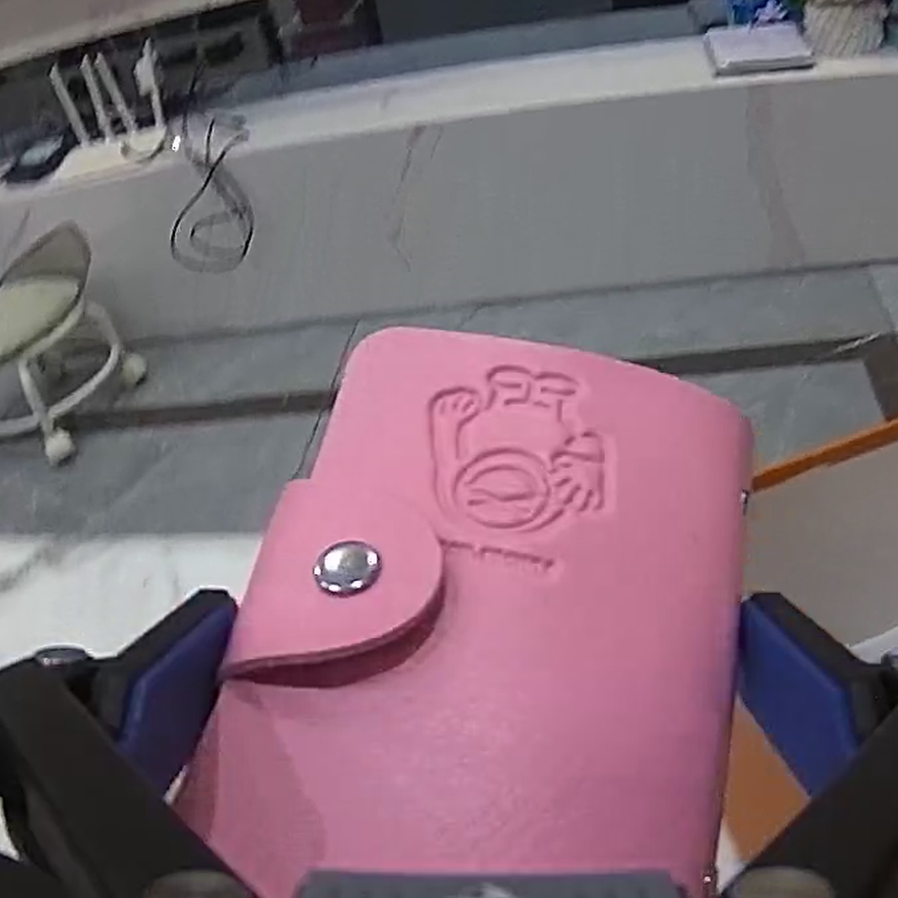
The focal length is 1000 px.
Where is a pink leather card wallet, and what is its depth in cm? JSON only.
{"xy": [496, 608], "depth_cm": 12.3}
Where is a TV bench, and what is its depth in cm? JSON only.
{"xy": [511, 171], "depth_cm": 144.0}
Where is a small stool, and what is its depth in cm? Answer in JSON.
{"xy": [29, 345], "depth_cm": 136.5}
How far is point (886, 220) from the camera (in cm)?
141.2
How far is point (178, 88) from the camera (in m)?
1.63
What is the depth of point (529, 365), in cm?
14.8
